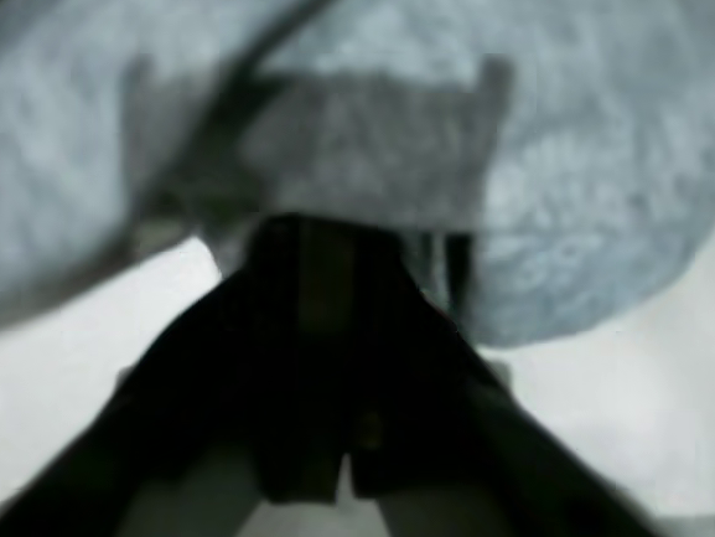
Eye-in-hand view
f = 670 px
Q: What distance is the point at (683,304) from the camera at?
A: Around 128 millimeters.
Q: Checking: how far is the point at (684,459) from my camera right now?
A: That's 131 millimeters.
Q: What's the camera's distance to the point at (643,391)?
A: About 129 millimeters.
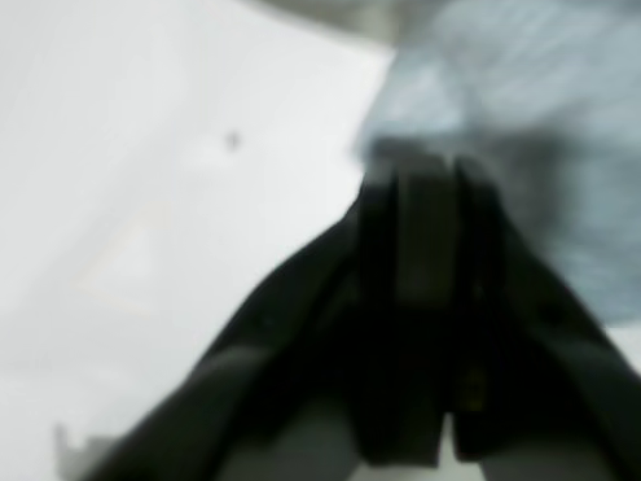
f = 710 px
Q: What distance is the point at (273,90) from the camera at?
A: Around 158 millimeters.
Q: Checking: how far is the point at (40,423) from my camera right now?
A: That's 178 millimeters.
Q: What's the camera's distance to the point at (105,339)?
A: About 173 millimeters.
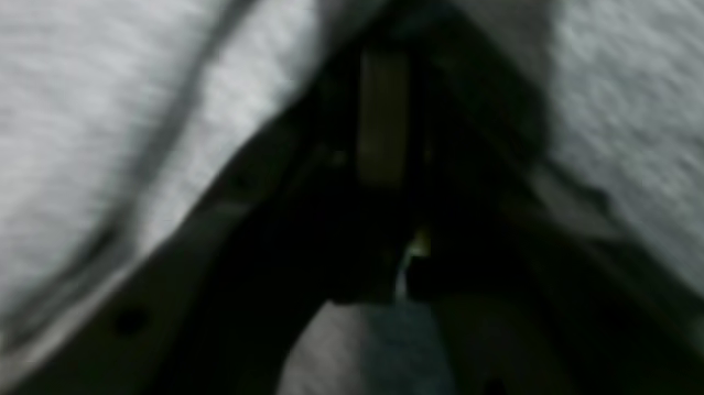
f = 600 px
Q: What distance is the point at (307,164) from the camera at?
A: Around 93 millimeters.
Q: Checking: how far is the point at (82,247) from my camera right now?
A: That's 126 millimeters.
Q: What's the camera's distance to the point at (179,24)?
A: About 111 millimeters.
